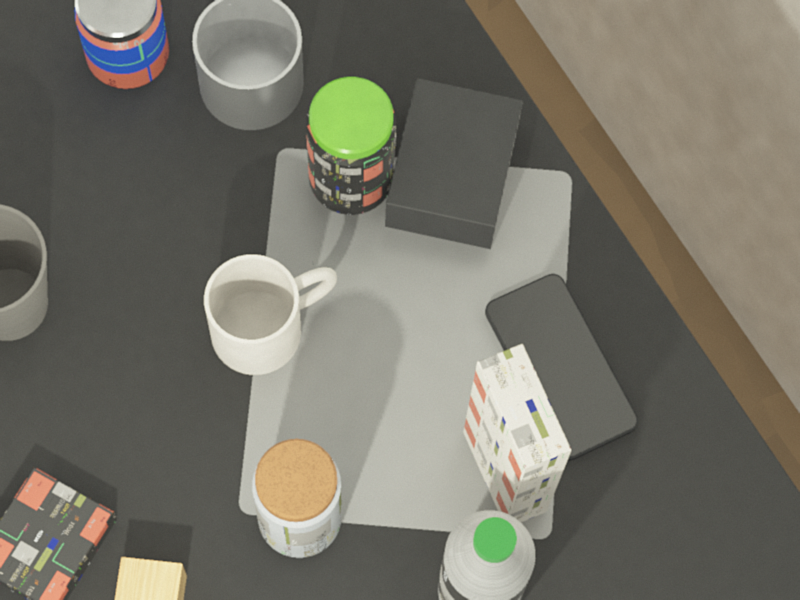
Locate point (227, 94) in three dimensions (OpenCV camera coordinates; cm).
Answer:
(-13.9, -16.6, 165.1)

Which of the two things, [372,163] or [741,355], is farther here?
[741,355]

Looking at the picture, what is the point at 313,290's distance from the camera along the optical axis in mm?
1637

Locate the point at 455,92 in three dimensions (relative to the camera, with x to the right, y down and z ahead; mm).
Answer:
(45, -170, 1668)

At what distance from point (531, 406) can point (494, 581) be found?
127mm

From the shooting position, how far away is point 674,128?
2249 mm

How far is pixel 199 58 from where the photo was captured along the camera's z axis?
1.64m

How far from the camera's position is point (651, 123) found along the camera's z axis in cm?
230.6

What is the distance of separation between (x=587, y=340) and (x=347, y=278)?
0.20m

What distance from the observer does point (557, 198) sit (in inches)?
66.78

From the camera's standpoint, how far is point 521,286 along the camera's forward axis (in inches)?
65.74

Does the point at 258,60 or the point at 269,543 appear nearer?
the point at 269,543

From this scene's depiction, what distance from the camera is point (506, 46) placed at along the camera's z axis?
2494 millimetres

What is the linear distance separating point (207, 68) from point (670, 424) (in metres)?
0.49

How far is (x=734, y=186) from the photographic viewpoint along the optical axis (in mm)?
2177

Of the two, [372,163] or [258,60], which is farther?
[258,60]

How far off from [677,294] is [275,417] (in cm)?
88.1
